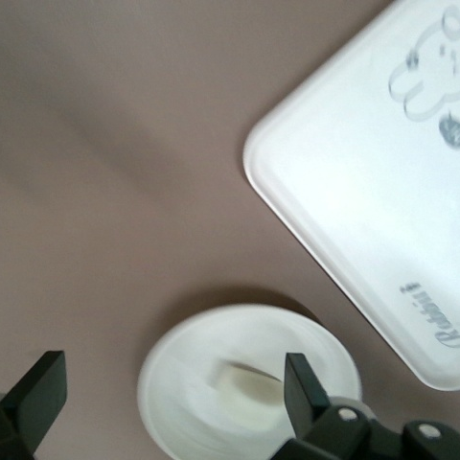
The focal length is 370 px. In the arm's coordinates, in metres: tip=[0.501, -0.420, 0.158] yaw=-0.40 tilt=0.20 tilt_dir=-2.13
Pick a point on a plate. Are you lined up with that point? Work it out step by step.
Plate: pixel (206, 360)
Spot straight below the gripper: (192, 254)
Error right in the image: about 0.011 m
Error up in the image: about -0.101 m
Image right, in the arm's axes = (cos(yaw), sin(yaw)) = (cos(-0.40), sin(-0.40)) = (0.921, -0.389)
Image up, in the arm's axes = (-sin(yaw), cos(yaw)) = (0.389, 0.921)
Move = error right * image right + error up * image up = 0.011 * (0.921, -0.389) + (-0.101) * (0.389, 0.921) = (-0.029, -0.097) m
Target = tip + move = (0.501, -0.420) + (-0.029, -0.097) = (0.472, -0.517) m
Distance to move = sqrt((-0.029)^2 + (-0.097)^2) = 0.101 m
Lined up (within 0.02 m)? 0.101 >= 0.02, so no
